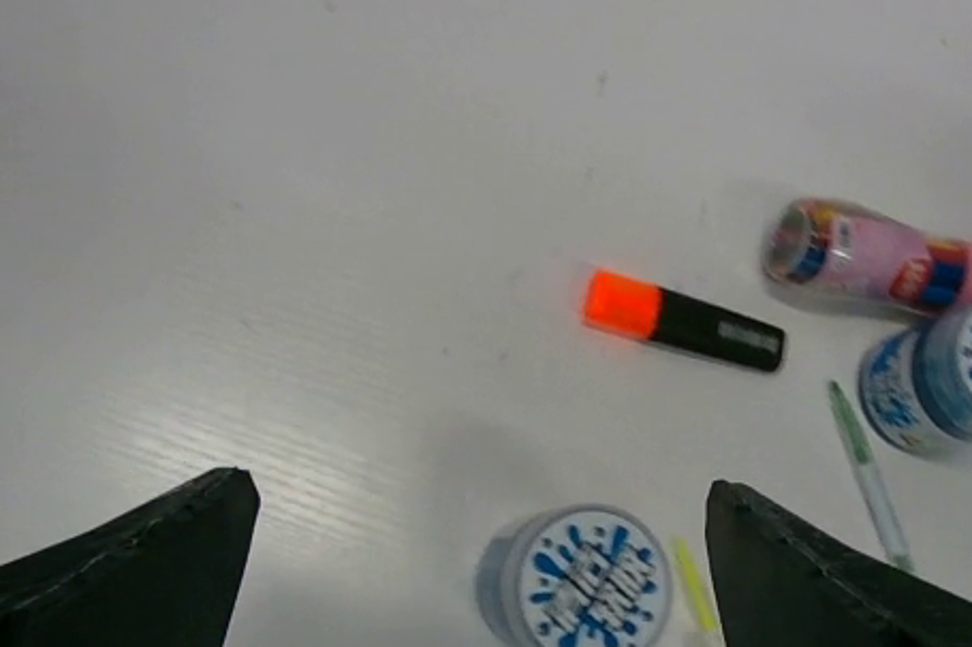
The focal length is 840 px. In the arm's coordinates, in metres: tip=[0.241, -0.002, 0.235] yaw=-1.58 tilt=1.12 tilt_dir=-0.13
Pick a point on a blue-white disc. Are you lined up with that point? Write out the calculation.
Blue-white disc: pixel (577, 586)
Spot straight below the gripper: (366, 547)
Error right in the image ≈ 0.073 m
Error up in the image ≈ -0.016 m
Image right, in the arm's axes = (cos(yaw), sin(yaw)) = (cos(-1.58), sin(-1.58)) = (-0.009, -1.000)
Image up, in the arm's axes = (-sin(yaw), cos(yaw)) = (1.000, -0.009)
Move = error right × image right + error up × image up = 0.073 × (-0.009, -1.000) + (-0.016) × (1.000, -0.009) = (-0.017, -0.073) m
Goal = tip + move = (0.241, -0.002) + (-0.017, -0.073) = (0.224, -0.075) m
Distance to move = √((-0.017)² + (-0.073)²) = 0.075 m
Lined up (within 0.02 m)? 0.075 ≥ 0.02, so no
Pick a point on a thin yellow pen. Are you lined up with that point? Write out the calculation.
Thin yellow pen: pixel (697, 598)
Spot straight below the gripper: (366, 547)
Error right in the image ≈ 0.154 m
Error up in the image ≈ -0.022 m
Image right, in the arm's axes = (cos(yaw), sin(yaw)) = (cos(-1.58), sin(-1.58)) = (-0.009, -1.000)
Image up, in the arm's axes = (-sin(yaw), cos(yaw)) = (1.000, -0.009)
Move = error right × image right + error up × image up = 0.154 × (-0.009, -1.000) + (-0.022) × (1.000, -0.009) = (-0.023, -0.154) m
Goal = tip + move = (0.241, -0.002) + (-0.023, -0.154) = (0.218, -0.156) m
Distance to move = √((-0.023)² + (-0.154)²) = 0.156 m
Lined up (within 0.02 m)? 0.156 ≥ 0.02, so no
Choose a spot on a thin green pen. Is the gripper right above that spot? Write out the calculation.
Thin green pen: pixel (868, 468)
Spot straight below the gripper: (366, 547)
Error right in the image ≈ 0.253 m
Error up in the image ≈ 0.044 m
Image right, in the arm's axes = (cos(yaw), sin(yaw)) = (cos(-1.58), sin(-1.58)) = (-0.009, -1.000)
Image up, in the arm's axes = (-sin(yaw), cos(yaw)) = (1.000, -0.009)
Move = error right × image right + error up × image up = 0.253 × (-0.009, -1.000) + 0.044 × (1.000, -0.009) = (0.042, -0.253) m
Goal = tip + move = (0.241, -0.002) + (0.042, -0.253) = (0.283, -0.255) m
Distance to move = √(0.042² + (-0.253)²) = 0.256 m
Lined up (within 0.02 m)? 0.256 ≥ 0.02, so no
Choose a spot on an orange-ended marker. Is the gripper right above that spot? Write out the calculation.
Orange-ended marker: pixel (678, 319)
Spot straight below the gripper: (366, 547)
Error right in the image ≈ 0.141 m
Error up in the image ≈ 0.109 m
Image right, in the arm's axes = (cos(yaw), sin(yaw)) = (cos(-1.58), sin(-1.58)) = (-0.009, -1.000)
Image up, in the arm's axes = (-sin(yaw), cos(yaw)) = (1.000, -0.009)
Move = error right × image right + error up × image up = 0.141 × (-0.009, -1.000) + 0.109 × (1.000, -0.009) = (0.108, -0.142) m
Goal = tip + move = (0.241, -0.002) + (0.108, -0.142) = (0.349, -0.144) m
Distance to move = √(0.108² + (-0.142)²) = 0.178 m
Lined up (within 0.02 m)? 0.178 ≥ 0.02, so no
